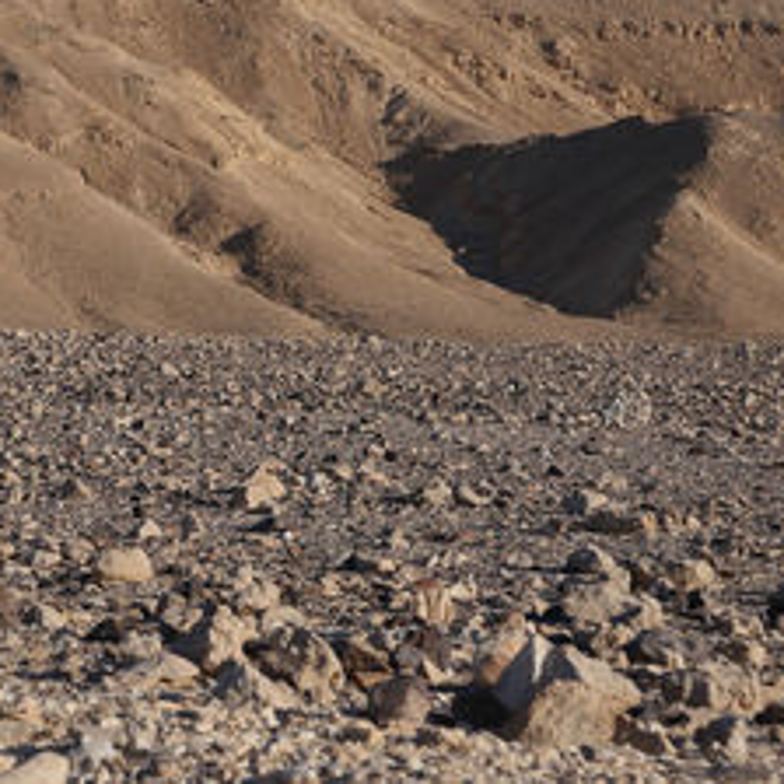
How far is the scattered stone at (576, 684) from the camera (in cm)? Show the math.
Edges: (493, 692), (641, 693)
True size ≈ 31.4 cm
Size in pixels = √((641 − 493)² + (693 − 692)²) = 148 px
Focal length ≈ 2000 px
Depth = focal length × true size ÷ size in pixels = 2000 × 31.4 ÷ 148 = 424.3 cm
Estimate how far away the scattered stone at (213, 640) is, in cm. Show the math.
Edges: (194, 664), (242, 618)
True size ≈ 16.1 cm
Size in pixels = √((242 − 194)² + (664 − 618)²) = 66 px
Depth = focal length × true size ÷ size in pixels = 2000 × 16.1 ÷ 66 = 487.9 cm
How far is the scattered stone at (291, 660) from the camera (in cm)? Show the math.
Edges: (255, 641), (339, 693)
True size ≈ 23.1 cm
Size in pixels = √((339 − 255)² + (693 − 641)²) = 99 px
Depth = focal length × true size ÷ size in pixels = 2000 × 23.1 ÷ 99 = 466.7 cm
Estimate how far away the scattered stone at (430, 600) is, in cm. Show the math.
Edges: (434, 579), (434, 628)
True size ≈ 14.2 cm
Size in pixels = 628 − 579 = 49 px
Depth = focal length × true size ÷ size in pixels = 2000 × 14.2 ÷ 49 = 579.6 cm
